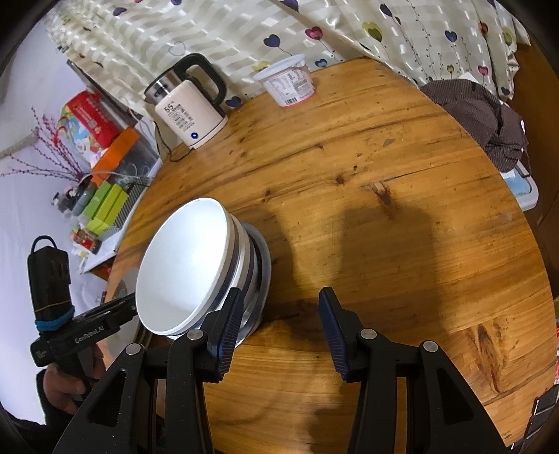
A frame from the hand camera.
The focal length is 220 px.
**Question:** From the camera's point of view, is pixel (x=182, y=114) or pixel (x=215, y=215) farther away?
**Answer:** pixel (x=182, y=114)

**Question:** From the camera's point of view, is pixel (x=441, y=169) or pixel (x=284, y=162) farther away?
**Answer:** pixel (x=284, y=162)

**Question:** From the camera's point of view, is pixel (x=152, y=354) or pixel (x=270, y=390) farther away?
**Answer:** pixel (x=270, y=390)

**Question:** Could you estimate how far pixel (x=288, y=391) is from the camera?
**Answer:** approximately 129 mm

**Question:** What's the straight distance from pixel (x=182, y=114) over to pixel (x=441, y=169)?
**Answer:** approximately 554 mm

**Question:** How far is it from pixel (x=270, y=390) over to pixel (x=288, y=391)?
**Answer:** approximately 15 mm

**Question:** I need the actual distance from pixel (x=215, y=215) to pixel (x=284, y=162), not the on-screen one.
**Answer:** approximately 150 mm

